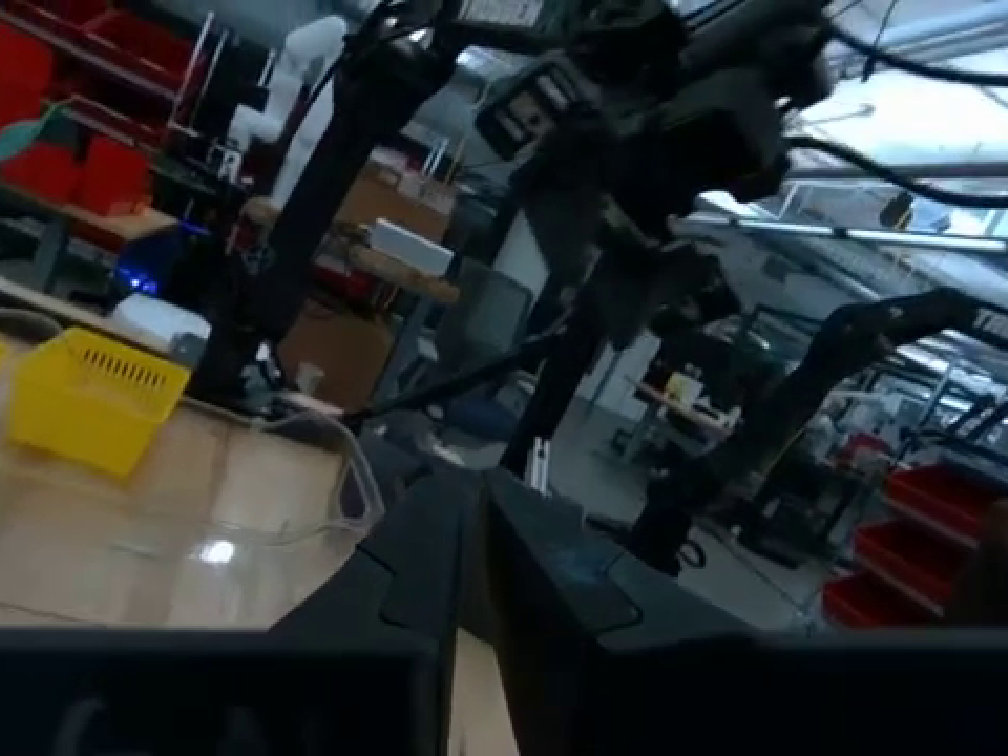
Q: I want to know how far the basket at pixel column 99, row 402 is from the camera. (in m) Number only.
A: 0.525
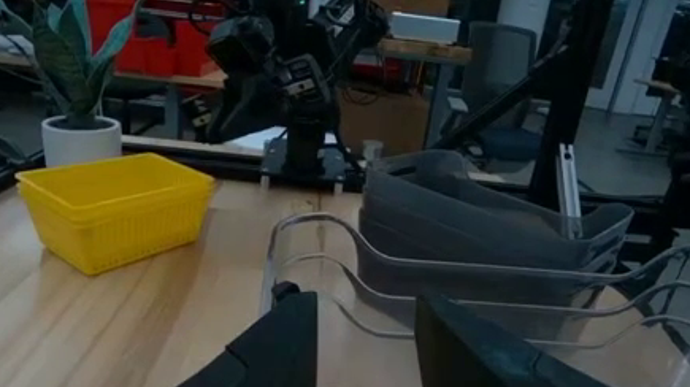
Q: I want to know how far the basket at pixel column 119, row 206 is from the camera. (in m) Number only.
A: 0.477
